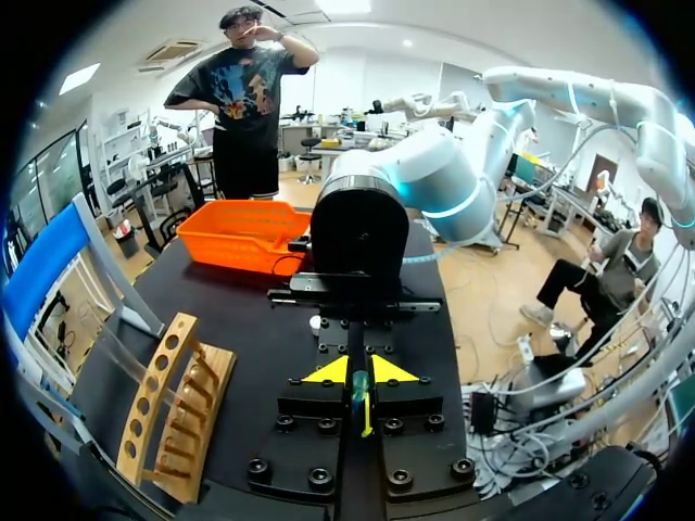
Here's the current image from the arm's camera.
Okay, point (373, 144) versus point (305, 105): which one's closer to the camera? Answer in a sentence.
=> That's point (373, 144).
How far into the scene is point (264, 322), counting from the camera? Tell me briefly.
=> Around 1.1 feet.
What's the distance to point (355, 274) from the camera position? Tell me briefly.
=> Maybe 0.6 feet.
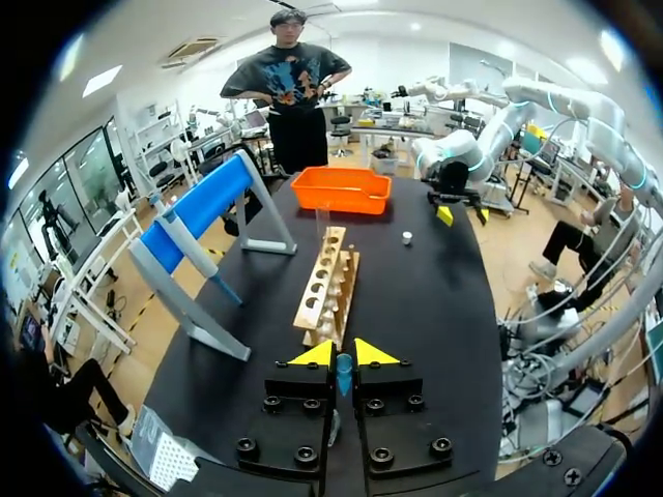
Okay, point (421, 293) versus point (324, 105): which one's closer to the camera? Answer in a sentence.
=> That's point (421, 293).
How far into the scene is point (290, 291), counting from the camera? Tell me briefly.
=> Around 1.5 feet.
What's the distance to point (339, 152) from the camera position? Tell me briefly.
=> Maybe 10.3 feet.
